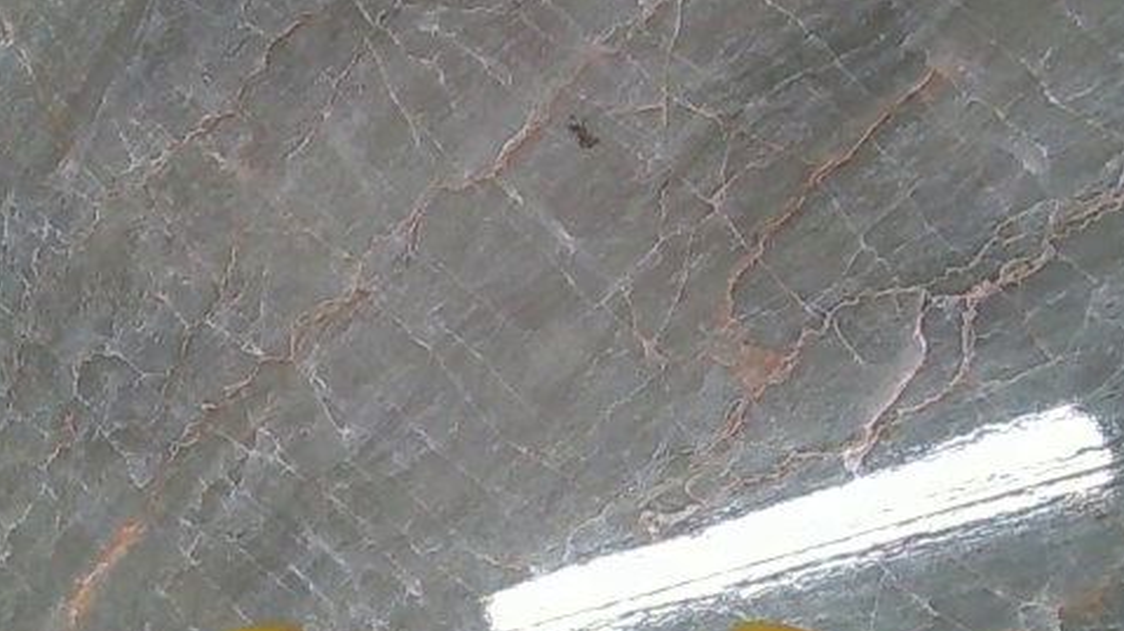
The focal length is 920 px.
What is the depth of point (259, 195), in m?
0.226
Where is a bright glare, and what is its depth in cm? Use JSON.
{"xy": [1052, 456], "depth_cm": 18.2}
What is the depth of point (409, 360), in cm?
22.4
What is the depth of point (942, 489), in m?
0.191
